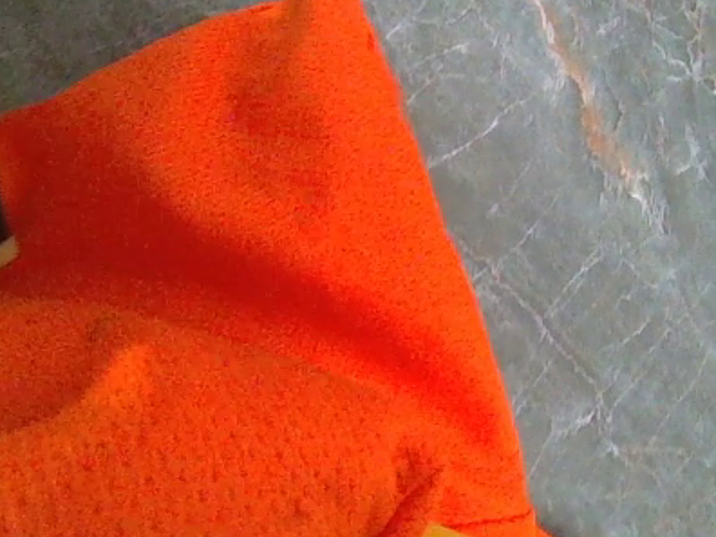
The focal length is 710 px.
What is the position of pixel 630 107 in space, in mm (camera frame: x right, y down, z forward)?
(71, -42, 184)

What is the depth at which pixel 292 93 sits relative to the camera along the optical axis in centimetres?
13.8

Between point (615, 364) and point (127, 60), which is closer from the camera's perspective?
point (127, 60)

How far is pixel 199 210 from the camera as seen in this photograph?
125 millimetres

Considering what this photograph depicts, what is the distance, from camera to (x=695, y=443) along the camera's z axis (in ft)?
0.66

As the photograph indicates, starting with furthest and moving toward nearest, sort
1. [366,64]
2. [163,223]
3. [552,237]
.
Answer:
[552,237], [366,64], [163,223]

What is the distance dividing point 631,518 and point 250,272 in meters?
0.14

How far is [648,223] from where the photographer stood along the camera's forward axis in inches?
7.44

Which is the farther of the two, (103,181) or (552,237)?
(552,237)

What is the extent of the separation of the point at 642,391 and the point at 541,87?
0.09 metres

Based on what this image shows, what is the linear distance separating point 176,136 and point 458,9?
0.257ft

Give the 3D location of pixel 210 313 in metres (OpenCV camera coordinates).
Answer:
(-0.027, 0.008, 0.129)

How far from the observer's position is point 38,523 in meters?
0.04

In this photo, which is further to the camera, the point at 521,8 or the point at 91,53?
the point at 521,8

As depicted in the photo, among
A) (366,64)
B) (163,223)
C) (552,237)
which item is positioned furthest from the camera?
(552,237)

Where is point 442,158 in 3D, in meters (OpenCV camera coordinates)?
(0.020, -0.026, 0.169)

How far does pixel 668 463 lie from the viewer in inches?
7.77

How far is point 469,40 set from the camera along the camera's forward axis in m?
0.17

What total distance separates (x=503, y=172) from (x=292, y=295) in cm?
7.2

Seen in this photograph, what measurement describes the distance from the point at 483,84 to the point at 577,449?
9.8 centimetres

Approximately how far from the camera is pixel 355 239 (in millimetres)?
131

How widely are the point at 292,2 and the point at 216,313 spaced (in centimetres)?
7.0

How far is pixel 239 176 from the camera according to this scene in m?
0.13
